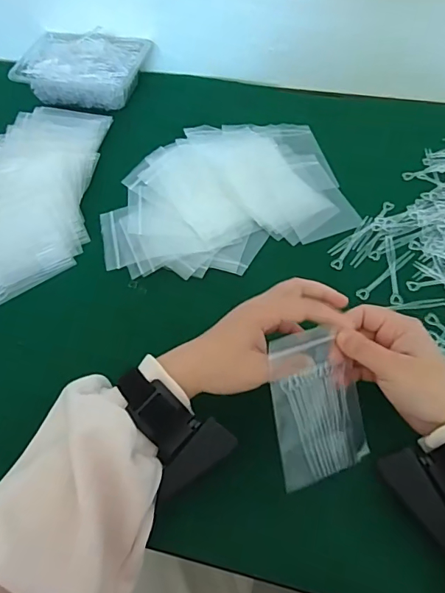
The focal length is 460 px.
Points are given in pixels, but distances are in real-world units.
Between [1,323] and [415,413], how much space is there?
397 millimetres

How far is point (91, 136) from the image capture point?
596mm

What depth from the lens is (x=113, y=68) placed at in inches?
24.71

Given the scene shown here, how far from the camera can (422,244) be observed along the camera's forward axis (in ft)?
1.654

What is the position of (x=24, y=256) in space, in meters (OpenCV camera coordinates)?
(-0.217, -0.045, 0.498)

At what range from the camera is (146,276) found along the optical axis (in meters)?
0.492

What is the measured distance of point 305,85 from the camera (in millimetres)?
743

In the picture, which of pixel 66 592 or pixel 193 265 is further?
pixel 193 265

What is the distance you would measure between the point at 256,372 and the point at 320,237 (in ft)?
0.717

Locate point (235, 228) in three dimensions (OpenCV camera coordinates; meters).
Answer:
(0.014, -0.078, 0.522)

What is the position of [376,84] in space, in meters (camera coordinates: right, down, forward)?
(0.237, -0.332, 0.716)

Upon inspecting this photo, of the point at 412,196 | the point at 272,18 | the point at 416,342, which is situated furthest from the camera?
the point at 272,18

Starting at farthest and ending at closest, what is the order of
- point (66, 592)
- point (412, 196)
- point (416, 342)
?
point (412, 196) > point (416, 342) > point (66, 592)

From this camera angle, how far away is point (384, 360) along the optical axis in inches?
14.51

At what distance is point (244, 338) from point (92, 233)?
0.260m

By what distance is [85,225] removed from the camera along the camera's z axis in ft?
1.750

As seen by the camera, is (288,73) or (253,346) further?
(288,73)

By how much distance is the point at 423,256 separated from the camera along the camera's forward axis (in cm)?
49.6

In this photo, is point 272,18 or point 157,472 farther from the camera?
point 272,18

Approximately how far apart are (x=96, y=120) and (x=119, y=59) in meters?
0.101

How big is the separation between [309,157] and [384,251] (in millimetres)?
161

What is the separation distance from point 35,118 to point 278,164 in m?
0.334

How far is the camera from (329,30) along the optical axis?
69.9 centimetres
